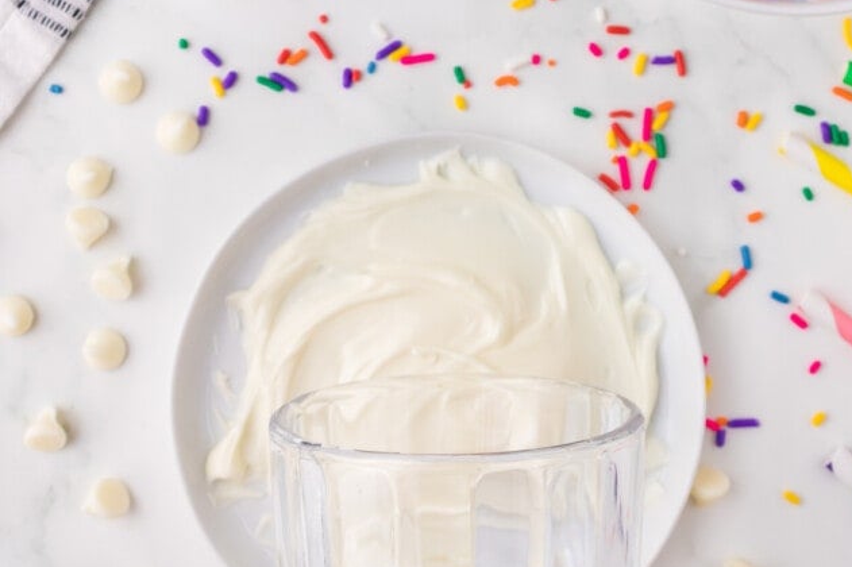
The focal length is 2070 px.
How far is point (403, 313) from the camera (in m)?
0.573
